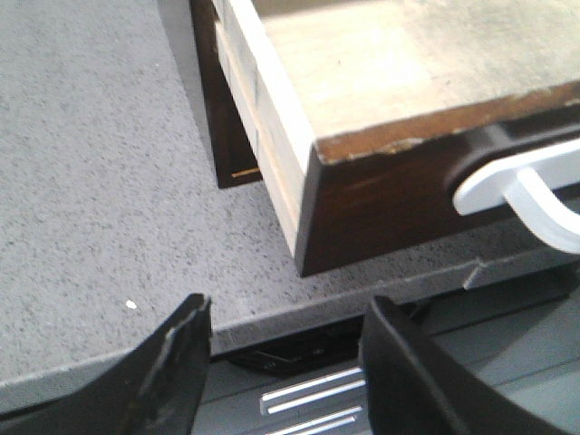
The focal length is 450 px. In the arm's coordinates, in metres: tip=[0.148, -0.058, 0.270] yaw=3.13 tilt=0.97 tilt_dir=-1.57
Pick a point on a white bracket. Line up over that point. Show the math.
White bracket: pixel (520, 180)
Where the gripper would land: (280, 429)
Error right in the picture: about 0.081 m
Error up in the picture: about 0.059 m
Picture right, in the arm's axes = (cos(yaw), sin(yaw)) = (cos(3.13), sin(3.13)) = (-1.000, 0.012)
Picture up, in the arm's axes = (-sin(yaw), cos(yaw)) = (-0.012, -1.000)
Move = error right * picture right + error up * picture up = 0.081 * (-1.000, 0.012) + 0.059 * (-0.012, -1.000) = (-0.082, -0.058) m
Goal = tip + move = (0.148, -0.058) + (-0.082, -0.058) = (0.066, -0.116) m
Length of the move = sqrt((-0.082)^2 + (-0.058)^2) = 0.100 m
Lined up to begin with (within 0.02 m)? 0.100 >= 0.02, so no
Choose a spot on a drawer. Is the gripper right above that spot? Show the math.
Drawer: pixel (373, 103)
Where the gripper would land: (280, 429)
Error right in the picture: about 0.045 m
Error up in the picture: about 0.144 m
Picture right, in the arm's axes = (cos(yaw), sin(yaw)) = (cos(3.13), sin(3.13)) = (-1.000, 0.012)
Picture up, in the arm's axes = (-sin(yaw), cos(yaw)) = (-0.012, -1.000)
Move = error right * picture right + error up * picture up = 0.045 * (-1.000, 0.012) + 0.144 * (-0.012, -1.000) = (-0.047, -0.143) m
Goal = tip + move = (0.148, -0.058) + (-0.047, -0.143) = (0.101, -0.201) m
Length of the move = sqrt((-0.047)^2 + (-0.143)^2) = 0.151 m
Lined up (within 0.02 m)? 0.151 >= 0.02, so no
